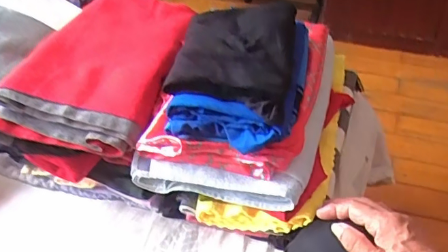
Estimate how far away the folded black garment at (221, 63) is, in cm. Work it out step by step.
Opposite edges: (165, 79), (292, 78)
Physical size: about 15.8 cm
Size in pixels = sqrt((292 - 165)^2 + (79 - 78)^2) = 127 px
Focal length: about 460 px
Distance from the camera = focal length * physical size / size in pixels = 460 * 15.8 / 127 = 57.2 cm
